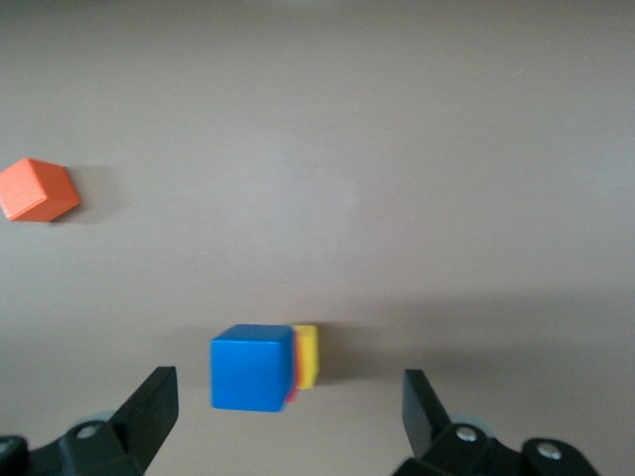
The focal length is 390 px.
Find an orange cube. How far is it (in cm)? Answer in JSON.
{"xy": [39, 189], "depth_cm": 38.1}
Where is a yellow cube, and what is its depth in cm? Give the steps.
Location: (307, 355)
Edges: (305, 325), (308, 387)
Apparent size = √((308 - 305)² + (387 - 325)²) = 62 px
True size ≈ 5.9 cm
Depth = focal length × true size / apparent size = 390 × 5.9 / 62 = 37.1 cm
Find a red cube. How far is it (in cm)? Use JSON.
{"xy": [293, 385], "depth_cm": 28.9}
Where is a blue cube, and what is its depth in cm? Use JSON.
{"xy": [251, 367], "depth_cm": 25.7}
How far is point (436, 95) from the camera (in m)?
0.383
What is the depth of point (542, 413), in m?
0.370
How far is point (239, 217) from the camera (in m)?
0.407
